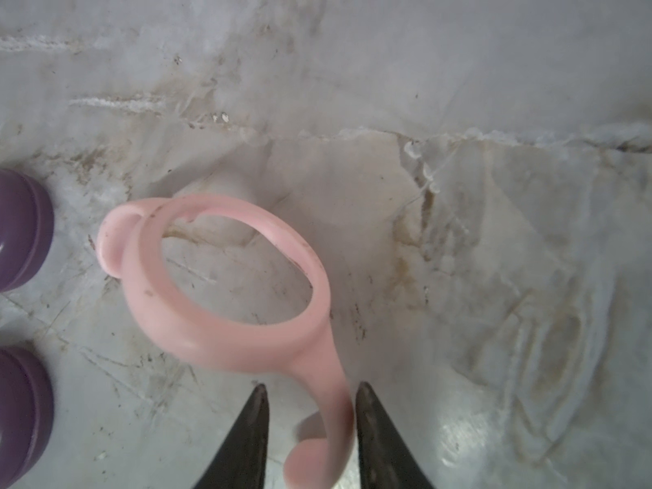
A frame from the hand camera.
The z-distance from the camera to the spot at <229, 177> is 13.6 cm.
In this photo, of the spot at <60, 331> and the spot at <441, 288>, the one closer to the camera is the spot at <441, 288>.
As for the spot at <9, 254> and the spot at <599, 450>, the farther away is the spot at <9, 254>.
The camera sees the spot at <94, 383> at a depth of 13.8 cm.
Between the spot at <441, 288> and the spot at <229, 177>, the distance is 11.0 cm.
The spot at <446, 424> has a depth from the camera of 11.3 cm.
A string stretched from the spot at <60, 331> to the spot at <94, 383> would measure 3.5 cm.
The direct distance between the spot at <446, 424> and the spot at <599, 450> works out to 5.1 cm.
